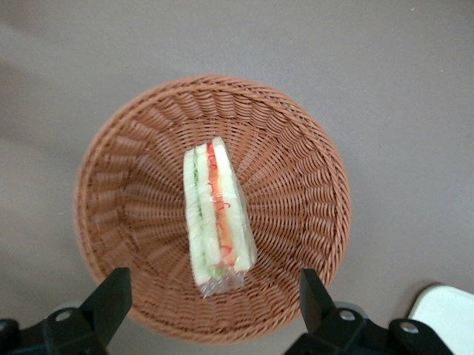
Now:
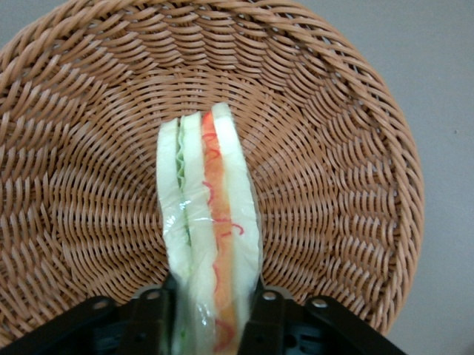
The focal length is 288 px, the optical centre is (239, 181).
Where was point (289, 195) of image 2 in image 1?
[272, 192]
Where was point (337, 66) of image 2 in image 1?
[291, 118]
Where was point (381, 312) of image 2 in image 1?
[330, 259]
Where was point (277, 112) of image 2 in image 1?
[262, 141]
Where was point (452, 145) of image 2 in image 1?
[379, 154]
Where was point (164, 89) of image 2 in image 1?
[192, 132]
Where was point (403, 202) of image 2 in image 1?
[336, 192]
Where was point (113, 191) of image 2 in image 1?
[164, 196]
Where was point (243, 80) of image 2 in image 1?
[240, 123]
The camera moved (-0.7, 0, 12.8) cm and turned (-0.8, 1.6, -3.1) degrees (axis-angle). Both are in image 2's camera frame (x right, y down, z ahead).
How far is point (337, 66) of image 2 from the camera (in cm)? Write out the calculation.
In image 1: (291, 118)
Lens distortion: small
With the camera's turn undone = (291, 118) rotated by (0.8, -1.6, 3.1) degrees = (286, 117)
Shift in x = 286 − 337 = -51 px
Pixels from centre = 286 − 239 = 47 px
Depth = (focal length × move right − pixels from centre × move ahead) / shift = (288 × (-0.7) − 47 × 12.8) / (-51) = (-201.6 − 601.6) / (-51) = -803.2 / (-51) = 15.7 cm
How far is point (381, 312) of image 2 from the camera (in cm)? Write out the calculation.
In image 1: (330, 259)
Lens distortion: small
With the camera's turn undone = (330, 259) rotated by (0.8, -1.6, 3.1) degrees = (317, 259)
Shift in x = 317 − 381 = -64 px
Pixels from centre = 317 − 239 = 78 px
Depth = (focal length × move right − pixels from centre × move ahead) / shift = (288 × (-0.7) − 78 × 12.8) / (-64) = (-201.6 − 998.4) / (-64) = -1200 / (-64) = 18.8 cm
